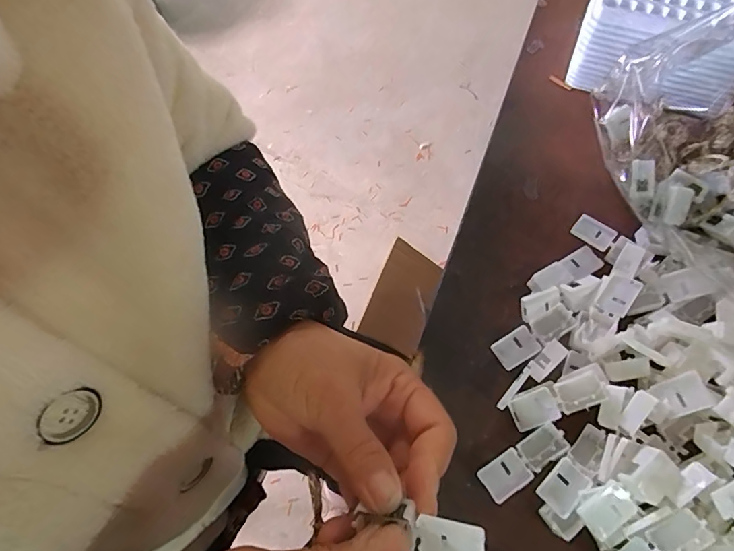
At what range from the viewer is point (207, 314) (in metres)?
0.24

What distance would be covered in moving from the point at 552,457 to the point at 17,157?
0.985ft

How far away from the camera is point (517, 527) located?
0.26 meters

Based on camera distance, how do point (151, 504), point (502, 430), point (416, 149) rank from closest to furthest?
1. point (151, 504)
2. point (502, 430)
3. point (416, 149)

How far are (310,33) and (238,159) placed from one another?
4.861 feet

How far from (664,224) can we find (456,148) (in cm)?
103.9

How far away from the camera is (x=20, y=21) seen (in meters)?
0.16

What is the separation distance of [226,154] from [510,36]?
1402mm

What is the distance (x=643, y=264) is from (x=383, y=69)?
1395 mm

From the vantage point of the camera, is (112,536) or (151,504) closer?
(112,536)

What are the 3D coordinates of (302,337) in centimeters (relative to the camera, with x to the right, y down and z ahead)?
(-3.4, 3.3, 23.8)

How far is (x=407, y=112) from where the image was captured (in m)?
1.37

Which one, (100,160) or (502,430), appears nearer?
(100,160)

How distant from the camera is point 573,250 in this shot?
328 mm

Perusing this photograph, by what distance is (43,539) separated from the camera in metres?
0.17

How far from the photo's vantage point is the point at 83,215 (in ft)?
0.62

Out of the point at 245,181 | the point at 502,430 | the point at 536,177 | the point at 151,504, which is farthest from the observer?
the point at 536,177

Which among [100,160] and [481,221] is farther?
[481,221]

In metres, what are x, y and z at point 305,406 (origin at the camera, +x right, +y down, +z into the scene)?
(-0.030, 0.063, 0.217)

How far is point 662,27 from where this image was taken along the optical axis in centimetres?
33.8

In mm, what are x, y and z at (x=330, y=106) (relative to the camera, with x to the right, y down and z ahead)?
(-114, -526, 1402)

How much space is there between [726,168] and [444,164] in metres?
1.00

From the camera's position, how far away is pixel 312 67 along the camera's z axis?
4.976 feet
